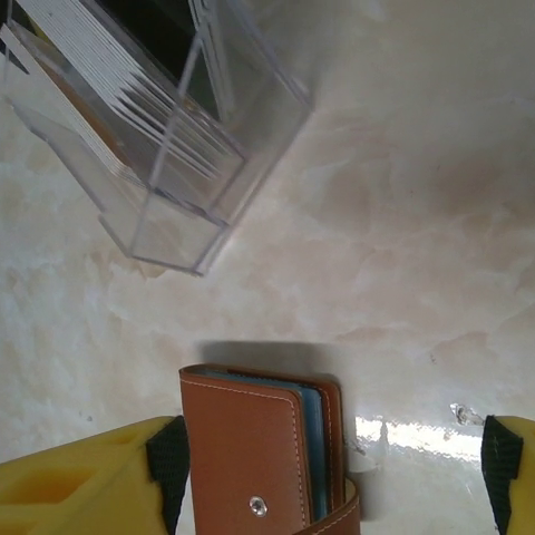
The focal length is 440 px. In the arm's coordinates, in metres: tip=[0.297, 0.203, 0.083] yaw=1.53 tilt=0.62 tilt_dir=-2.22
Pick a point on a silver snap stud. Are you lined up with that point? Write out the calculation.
Silver snap stud: at (258, 506)
Where the gripper would land, going straight down: (437, 350)
Offset right in the image: about -0.068 m
Offset up in the image: about -0.072 m
Image right, in the arm's axes = (cos(yaw), sin(yaw)) = (cos(1.53), sin(1.53)) = (0.041, 0.999)
Image up, in the arm's axes = (-sin(yaw), cos(yaw)) = (-0.999, 0.041)
Move = offset right * image right + offset up * image up = -0.068 * (0.041, 0.999) + (-0.072) * (-0.999, 0.041) = (0.069, -0.071) m
New position = tip + move = (0.297, 0.203) + (0.069, -0.071) = (0.366, 0.132) m
Length of the move = sqrt(0.069^2 + (-0.071)^2) = 0.099 m
Lined up (within 0.02 m)? 0.099 >= 0.02, so no
